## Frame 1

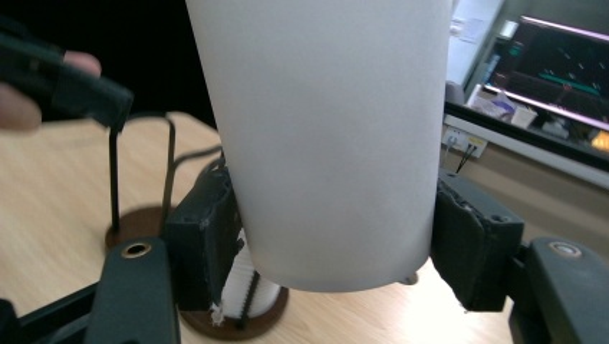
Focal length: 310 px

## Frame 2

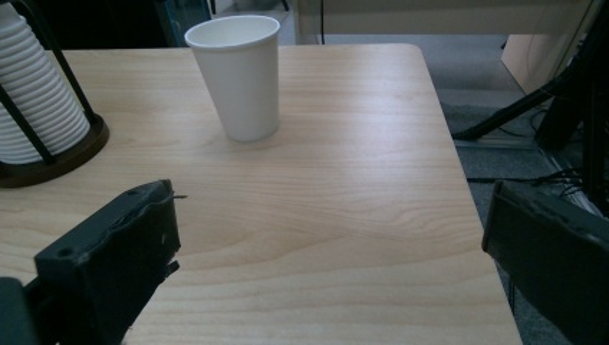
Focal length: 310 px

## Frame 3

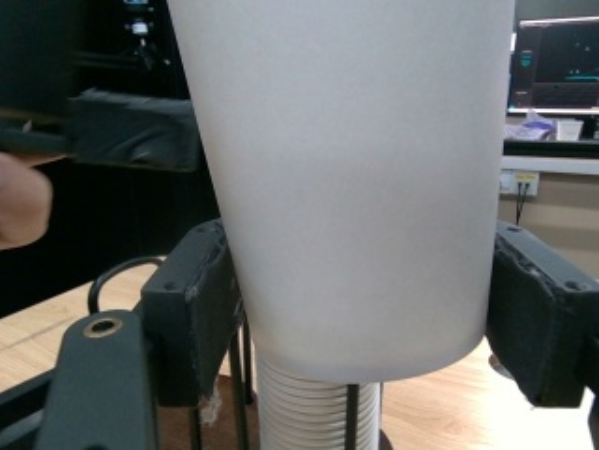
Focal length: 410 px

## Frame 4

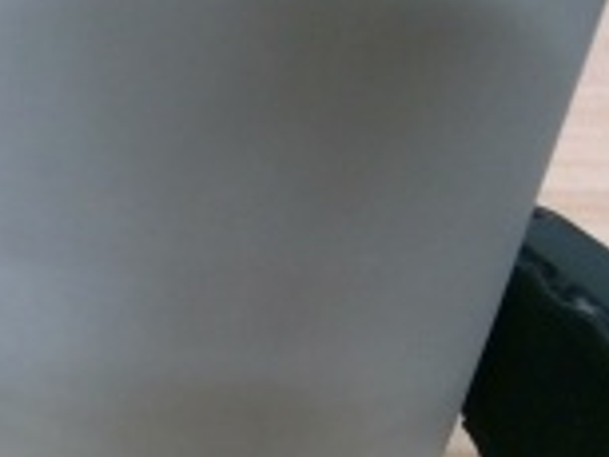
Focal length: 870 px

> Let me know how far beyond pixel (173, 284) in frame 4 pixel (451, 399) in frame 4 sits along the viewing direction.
2.2 cm
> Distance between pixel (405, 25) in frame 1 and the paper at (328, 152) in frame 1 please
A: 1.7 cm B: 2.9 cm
B
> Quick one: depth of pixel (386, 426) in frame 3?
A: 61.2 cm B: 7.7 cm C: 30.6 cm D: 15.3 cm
C
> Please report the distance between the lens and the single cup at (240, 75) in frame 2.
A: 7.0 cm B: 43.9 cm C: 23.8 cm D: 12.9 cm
C
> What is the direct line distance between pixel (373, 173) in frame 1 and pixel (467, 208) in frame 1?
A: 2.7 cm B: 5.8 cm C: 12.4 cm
A
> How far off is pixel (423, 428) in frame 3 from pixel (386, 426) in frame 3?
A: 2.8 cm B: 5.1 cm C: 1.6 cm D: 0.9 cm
A
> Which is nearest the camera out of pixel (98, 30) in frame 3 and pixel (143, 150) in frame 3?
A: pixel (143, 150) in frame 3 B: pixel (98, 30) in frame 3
A
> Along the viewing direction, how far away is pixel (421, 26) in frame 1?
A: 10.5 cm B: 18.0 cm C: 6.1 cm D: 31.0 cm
C
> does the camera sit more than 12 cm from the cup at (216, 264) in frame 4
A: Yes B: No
B
